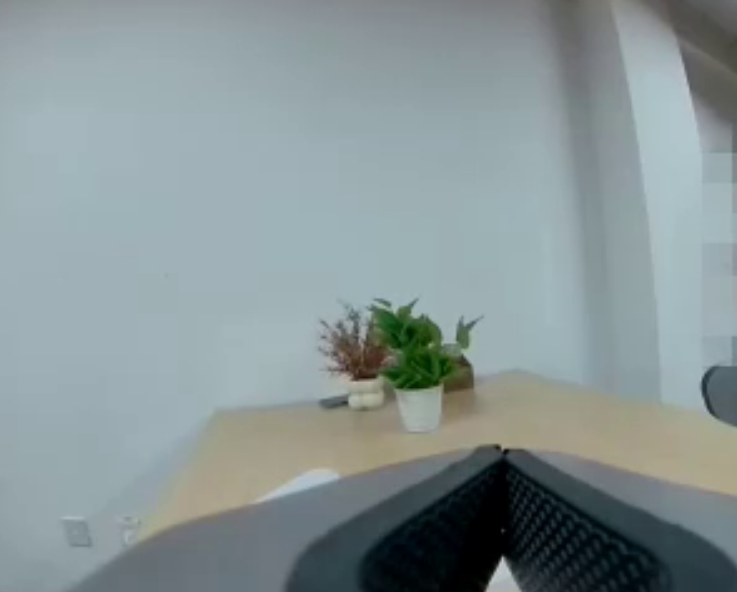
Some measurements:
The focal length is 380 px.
**What distance is the point at (680, 219) from the camera at in feet?**
around 4.1ft

**Please report the distance between the lens and the point at (552, 31). Report lengths in feet.**
around 4.7ft

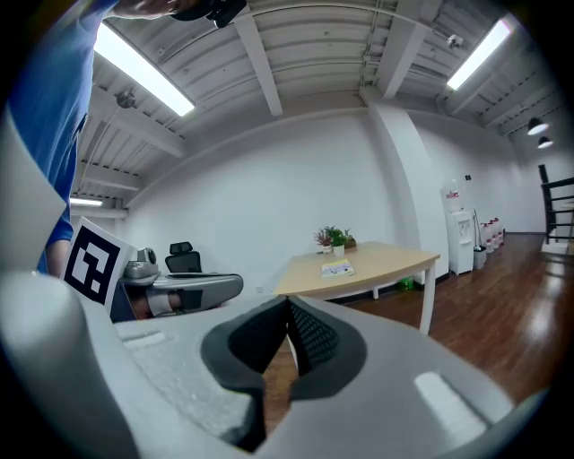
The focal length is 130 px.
**What distance is the point at (396, 156) from the camera at in feet?**
around 4.3ft

**Please report the distance between the lens and the point at (341, 155). Report lengths in feet.**
around 5.3ft

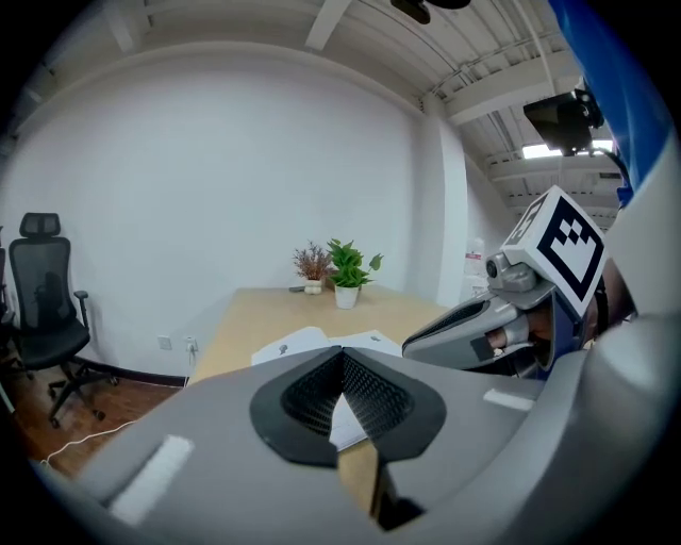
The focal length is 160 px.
**What distance is the point at (322, 296) from the camera at in feet?**
around 2.8ft

**Please report the distance between the lens and the point at (341, 198). Report lengths in feet.**
around 3.6ft

